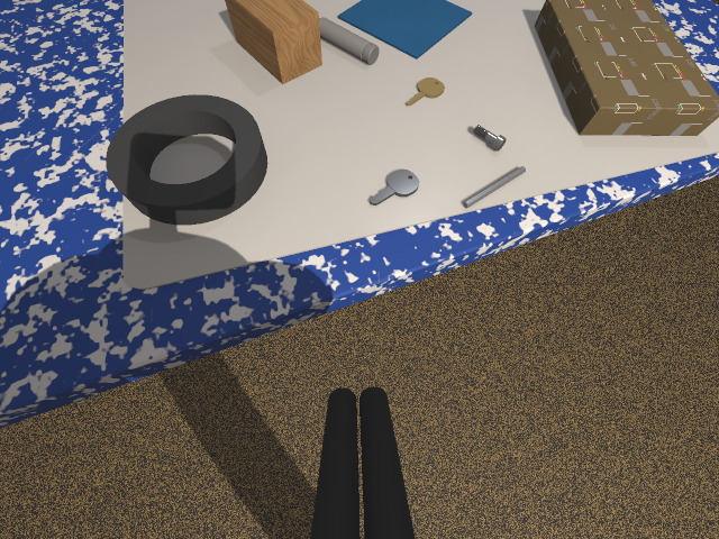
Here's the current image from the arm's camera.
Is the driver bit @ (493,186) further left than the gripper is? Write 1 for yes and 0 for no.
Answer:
0
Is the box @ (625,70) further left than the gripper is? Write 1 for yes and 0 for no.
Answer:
0
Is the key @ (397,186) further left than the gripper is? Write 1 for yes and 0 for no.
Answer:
0
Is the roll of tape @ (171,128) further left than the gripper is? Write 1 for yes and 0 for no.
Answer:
1
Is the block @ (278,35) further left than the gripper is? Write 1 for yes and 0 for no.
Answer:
1
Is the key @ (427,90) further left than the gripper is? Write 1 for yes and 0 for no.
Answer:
0
